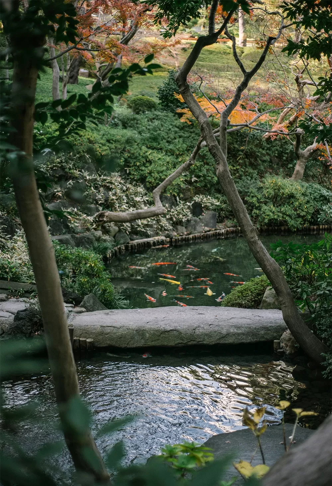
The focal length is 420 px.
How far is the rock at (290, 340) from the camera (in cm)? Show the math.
Edges: (282, 334), (294, 353)
True span ≈ 27.1 cm
Span in the image = √((294 − 282)² + (353 − 334)²) = 22 px
Depth = focal length × true span / span in the image = 420 × 27.1 / 22 = 517.4 cm
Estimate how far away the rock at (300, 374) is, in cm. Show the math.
Edges: (300, 365), (300, 380)
True span ≈ 16.3 cm
Span in the image = 380 − 365 = 15 px
Depth = focal length × true span / span in the image = 420 × 16.3 / 15 = 456.4 cm
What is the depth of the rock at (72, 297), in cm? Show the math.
Edges: (61, 289), (83, 298)
True span ≈ 34.7 cm
Span in the image = √((83 − 61)² + (298 − 289)²) = 24 px
Depth = focal length × true span / span in the image = 420 × 34.7 / 24 = 607.3 cm
